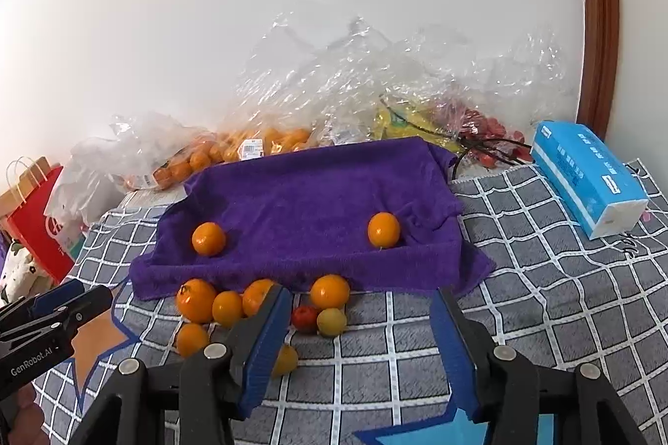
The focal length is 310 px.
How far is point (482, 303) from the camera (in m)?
0.237
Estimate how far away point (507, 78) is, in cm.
43.2
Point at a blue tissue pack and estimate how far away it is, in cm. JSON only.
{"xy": [600, 192], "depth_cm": 23.8}
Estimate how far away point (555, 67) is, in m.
0.434
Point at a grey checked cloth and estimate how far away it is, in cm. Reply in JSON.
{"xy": [565, 322], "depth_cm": 19.7}
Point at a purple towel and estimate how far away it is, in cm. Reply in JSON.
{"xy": [294, 214], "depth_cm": 36.8}
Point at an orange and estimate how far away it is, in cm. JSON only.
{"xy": [330, 290], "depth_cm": 25.2}
